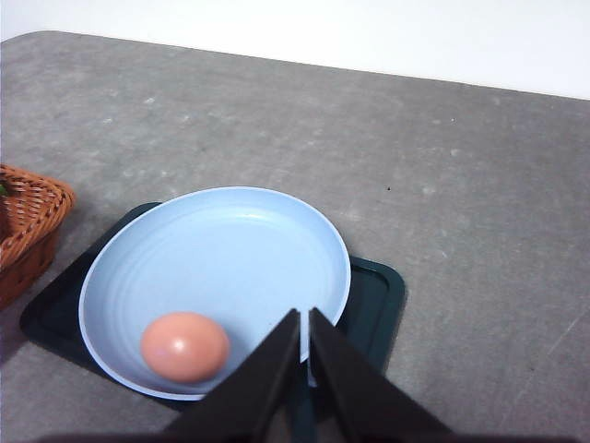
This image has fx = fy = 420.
Prompt: Hey, how wide's the egg at (185, 346)? Round it.
Response: ~2 inches

